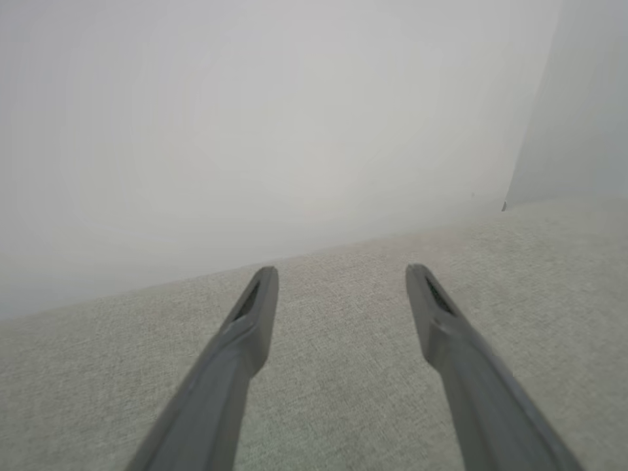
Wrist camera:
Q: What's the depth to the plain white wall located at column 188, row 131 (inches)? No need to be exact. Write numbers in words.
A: fourteen inches
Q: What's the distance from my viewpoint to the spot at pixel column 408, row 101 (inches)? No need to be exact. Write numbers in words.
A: eighteen inches
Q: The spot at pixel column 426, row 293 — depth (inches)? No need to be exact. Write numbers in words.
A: three inches
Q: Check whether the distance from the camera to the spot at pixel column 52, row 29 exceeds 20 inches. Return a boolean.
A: false
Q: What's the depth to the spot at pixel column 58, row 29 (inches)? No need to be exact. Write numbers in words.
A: eleven inches
